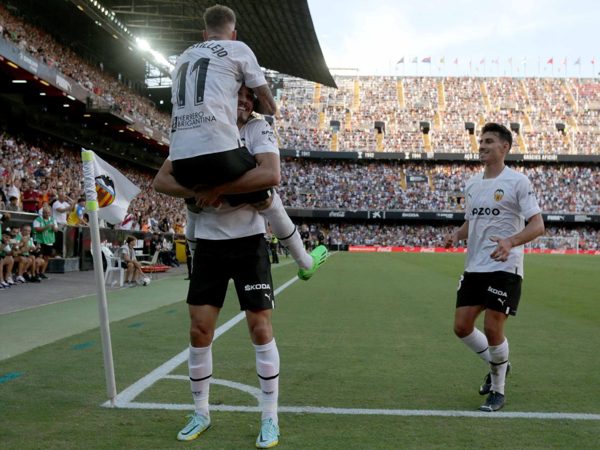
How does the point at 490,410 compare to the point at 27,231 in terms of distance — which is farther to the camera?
the point at 27,231

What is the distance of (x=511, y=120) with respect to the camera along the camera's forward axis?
59.5 m

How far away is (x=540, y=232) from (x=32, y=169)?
2221 cm

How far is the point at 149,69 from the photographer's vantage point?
43269mm

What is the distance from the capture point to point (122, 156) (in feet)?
120

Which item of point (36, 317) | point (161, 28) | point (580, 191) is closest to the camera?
point (36, 317)

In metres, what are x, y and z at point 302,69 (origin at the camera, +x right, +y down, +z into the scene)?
(0.19, -9.68, 37.84)

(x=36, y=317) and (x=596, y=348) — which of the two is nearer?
(x=596, y=348)

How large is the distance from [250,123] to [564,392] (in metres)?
3.17

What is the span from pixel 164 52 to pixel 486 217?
116ft

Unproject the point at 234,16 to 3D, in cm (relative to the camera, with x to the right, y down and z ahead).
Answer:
(-36, -115, 334)

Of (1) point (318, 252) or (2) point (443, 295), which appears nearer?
(1) point (318, 252)

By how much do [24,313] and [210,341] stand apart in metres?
6.19

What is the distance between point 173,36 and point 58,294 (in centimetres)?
2629

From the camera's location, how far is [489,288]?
4362mm

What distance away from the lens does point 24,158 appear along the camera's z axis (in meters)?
23.2

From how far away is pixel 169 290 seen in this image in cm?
1370

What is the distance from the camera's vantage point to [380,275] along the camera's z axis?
62.7ft

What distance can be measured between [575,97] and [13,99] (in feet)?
179

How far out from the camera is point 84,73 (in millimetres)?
31422

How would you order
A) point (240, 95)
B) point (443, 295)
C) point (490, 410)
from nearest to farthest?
point (240, 95) → point (490, 410) → point (443, 295)

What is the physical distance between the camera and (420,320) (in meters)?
8.90

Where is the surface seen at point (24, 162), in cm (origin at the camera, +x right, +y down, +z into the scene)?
(-1029, -235, 2302)
